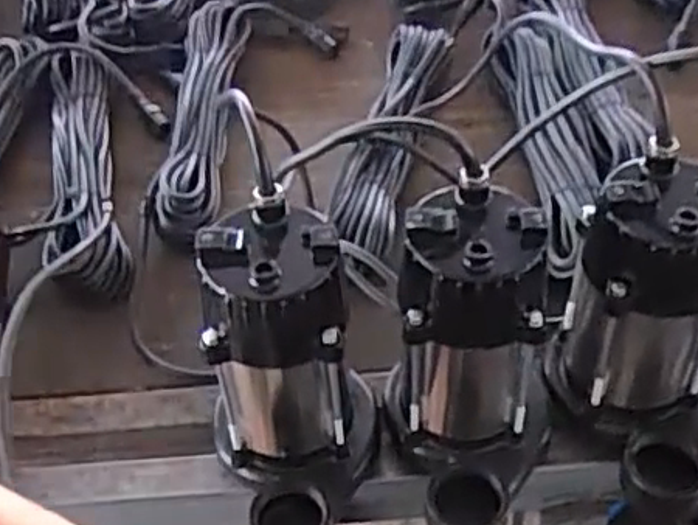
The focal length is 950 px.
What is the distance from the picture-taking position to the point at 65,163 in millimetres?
875

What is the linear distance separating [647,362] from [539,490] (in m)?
0.13

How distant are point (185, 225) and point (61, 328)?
0.14m

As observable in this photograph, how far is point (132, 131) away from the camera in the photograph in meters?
0.97

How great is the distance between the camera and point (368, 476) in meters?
0.68

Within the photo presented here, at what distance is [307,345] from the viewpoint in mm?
566

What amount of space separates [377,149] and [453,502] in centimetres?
34.9

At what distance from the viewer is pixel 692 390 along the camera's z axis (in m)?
0.67

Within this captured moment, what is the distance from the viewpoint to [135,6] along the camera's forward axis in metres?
1.03

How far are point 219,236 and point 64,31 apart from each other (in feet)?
1.78

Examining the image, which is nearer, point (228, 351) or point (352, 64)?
point (228, 351)

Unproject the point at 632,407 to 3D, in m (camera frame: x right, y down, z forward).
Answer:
(0.200, 0.102, 0.671)

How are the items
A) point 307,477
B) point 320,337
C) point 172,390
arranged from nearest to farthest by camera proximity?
1. point 320,337
2. point 307,477
3. point 172,390

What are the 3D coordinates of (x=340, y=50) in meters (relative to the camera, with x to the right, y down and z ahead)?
(-0.009, -0.232, 1.040)

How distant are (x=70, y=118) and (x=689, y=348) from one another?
614mm

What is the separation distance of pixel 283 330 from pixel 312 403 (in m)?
0.21

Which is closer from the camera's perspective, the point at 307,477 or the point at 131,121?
the point at 307,477

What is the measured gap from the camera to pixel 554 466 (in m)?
0.69

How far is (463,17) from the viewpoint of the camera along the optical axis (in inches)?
41.37

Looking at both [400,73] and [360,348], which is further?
[400,73]

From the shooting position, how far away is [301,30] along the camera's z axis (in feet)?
3.41

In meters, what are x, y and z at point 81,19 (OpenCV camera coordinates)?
(-0.294, -0.267, 1.038)

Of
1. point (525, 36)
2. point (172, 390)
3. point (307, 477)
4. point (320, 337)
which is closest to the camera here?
point (320, 337)
